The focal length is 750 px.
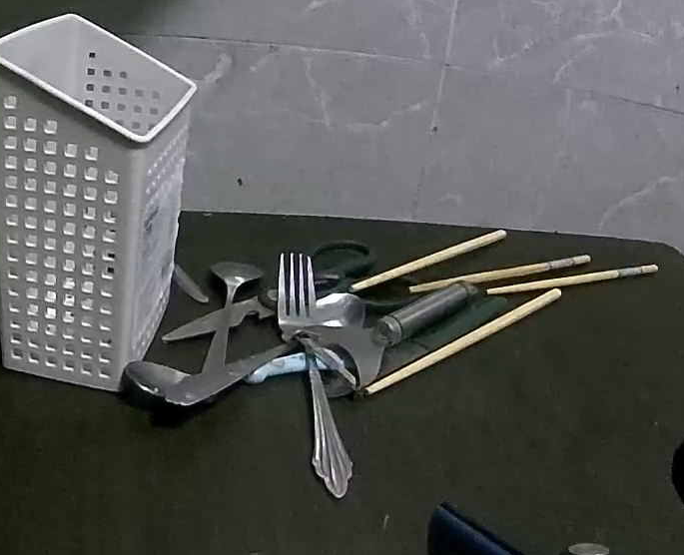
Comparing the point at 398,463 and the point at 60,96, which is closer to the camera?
the point at 60,96

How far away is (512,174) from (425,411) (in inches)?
12.94

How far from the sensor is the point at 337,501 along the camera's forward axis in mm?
342

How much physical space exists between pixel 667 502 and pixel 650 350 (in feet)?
0.595

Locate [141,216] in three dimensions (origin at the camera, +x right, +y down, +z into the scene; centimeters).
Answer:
(-9.2, -2.9, 33.7)

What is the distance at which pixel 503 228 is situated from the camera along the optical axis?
70.2 cm

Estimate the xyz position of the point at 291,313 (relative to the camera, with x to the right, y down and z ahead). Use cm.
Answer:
(-3.1, 2.2, 45.7)

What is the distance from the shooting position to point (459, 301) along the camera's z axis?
1.718 ft

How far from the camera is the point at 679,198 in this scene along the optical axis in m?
0.757

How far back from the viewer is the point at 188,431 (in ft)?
1.189

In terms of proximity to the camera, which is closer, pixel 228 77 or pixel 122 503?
pixel 122 503

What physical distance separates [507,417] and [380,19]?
0.324 m

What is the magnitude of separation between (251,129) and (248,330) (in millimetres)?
200

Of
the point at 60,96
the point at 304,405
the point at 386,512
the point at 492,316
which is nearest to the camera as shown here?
the point at 60,96

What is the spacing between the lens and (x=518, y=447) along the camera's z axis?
1.343 feet

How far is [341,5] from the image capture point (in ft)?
1.829

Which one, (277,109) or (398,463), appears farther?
(277,109)

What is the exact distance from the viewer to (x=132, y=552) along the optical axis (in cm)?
28.7

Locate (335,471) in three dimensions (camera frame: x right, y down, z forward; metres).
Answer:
(-0.002, 0.094, 0.357)

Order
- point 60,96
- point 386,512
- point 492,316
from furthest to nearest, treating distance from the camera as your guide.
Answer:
1. point 492,316
2. point 386,512
3. point 60,96

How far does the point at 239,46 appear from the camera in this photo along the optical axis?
54.8 centimetres

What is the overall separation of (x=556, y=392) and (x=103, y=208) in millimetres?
305

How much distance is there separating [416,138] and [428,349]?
0.229 meters
